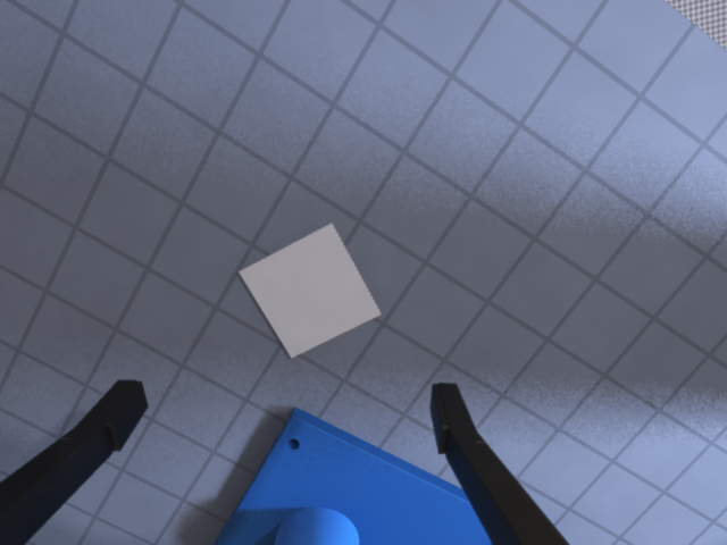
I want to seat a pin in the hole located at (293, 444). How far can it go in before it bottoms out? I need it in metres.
0.006
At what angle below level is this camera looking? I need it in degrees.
75
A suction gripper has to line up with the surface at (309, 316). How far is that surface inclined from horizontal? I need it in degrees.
0
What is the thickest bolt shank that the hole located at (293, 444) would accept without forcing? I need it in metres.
0.007
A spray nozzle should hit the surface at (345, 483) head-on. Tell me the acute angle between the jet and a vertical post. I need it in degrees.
0
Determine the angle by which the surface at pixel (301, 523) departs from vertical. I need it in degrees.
0
